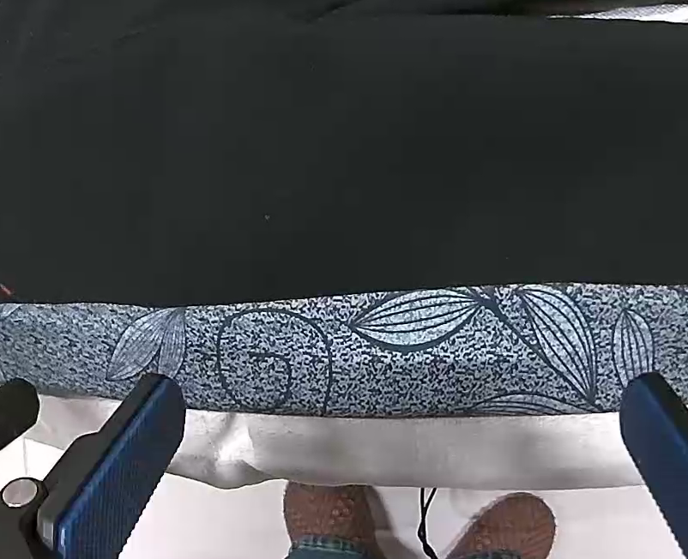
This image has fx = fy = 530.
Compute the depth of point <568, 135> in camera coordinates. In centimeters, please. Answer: 19.0 cm.
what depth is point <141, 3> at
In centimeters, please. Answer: 25.2 cm.
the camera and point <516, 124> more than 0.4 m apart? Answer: No.
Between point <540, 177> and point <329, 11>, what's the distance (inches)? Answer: 4.9 in.
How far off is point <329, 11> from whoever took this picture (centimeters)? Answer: 22.6 cm.
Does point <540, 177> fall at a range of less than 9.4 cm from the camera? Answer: No.
